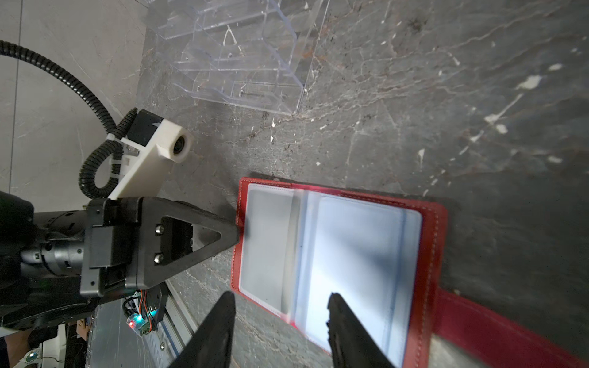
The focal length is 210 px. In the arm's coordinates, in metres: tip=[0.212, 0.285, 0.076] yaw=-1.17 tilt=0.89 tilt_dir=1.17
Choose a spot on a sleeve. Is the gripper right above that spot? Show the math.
Sleeve: at (357, 248)
Where the gripper would land: (335, 273)
Offset right in the picture ≈ 0.015 m
Offset up in the picture ≈ 0.017 m
Picture right, in the arm's axes = (cos(yaw), sin(yaw)) = (cos(-1.17), sin(-1.17)) = (0.390, -0.921)
Picture up, in the arm's axes = (-sin(yaw), cos(yaw)) = (0.921, 0.390)
Move = offset right * picture right + offset up * picture up = 0.015 * (0.390, -0.921) + 0.017 * (0.921, 0.390) = (0.022, -0.007) m
Goal = tip + move = (0.212, 0.285) + (0.022, -0.007) = (0.234, 0.278) m
Length of the move = sqrt(0.022^2 + (-0.007)^2) = 0.023 m
Lined up (within 0.02 m)? 0.023 >= 0.02, so no
